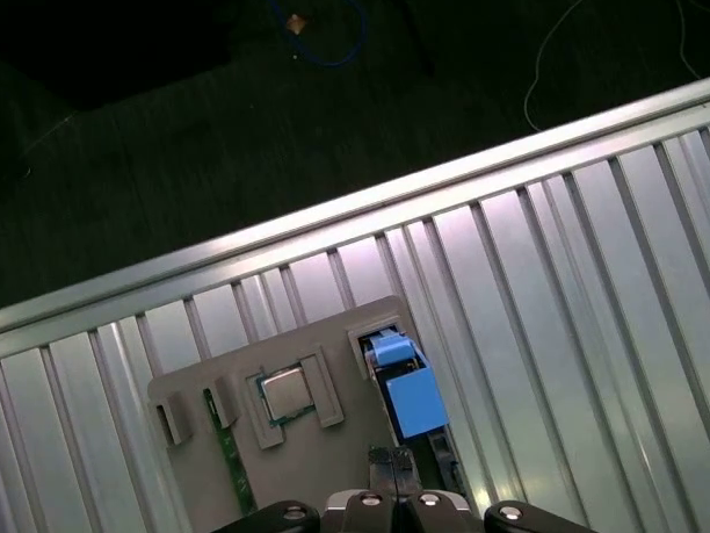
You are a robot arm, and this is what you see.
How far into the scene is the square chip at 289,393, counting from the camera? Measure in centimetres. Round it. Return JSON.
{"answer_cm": 34}
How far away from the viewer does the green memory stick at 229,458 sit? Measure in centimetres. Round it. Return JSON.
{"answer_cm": 32}
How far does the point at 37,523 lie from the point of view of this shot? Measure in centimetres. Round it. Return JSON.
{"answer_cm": 35}
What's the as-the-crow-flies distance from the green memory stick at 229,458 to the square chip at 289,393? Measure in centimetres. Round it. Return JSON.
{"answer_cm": 6}
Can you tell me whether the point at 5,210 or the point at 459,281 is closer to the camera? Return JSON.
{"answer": "point at 459,281"}
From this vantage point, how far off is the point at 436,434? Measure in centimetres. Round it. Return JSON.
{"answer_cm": 20}
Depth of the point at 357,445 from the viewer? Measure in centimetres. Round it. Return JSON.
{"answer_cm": 34}
